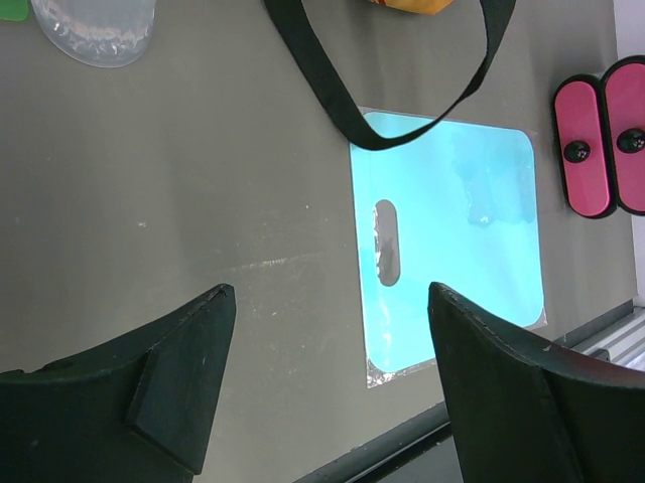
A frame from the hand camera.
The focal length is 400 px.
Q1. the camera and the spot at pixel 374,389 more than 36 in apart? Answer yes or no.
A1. No.

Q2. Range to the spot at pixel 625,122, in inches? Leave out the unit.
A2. 19.0

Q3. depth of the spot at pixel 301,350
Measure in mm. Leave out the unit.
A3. 332

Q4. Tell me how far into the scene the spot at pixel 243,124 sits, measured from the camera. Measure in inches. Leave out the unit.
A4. 12.0

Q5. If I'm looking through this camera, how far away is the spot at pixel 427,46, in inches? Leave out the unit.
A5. 16.5

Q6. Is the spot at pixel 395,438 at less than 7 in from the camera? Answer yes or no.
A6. No.

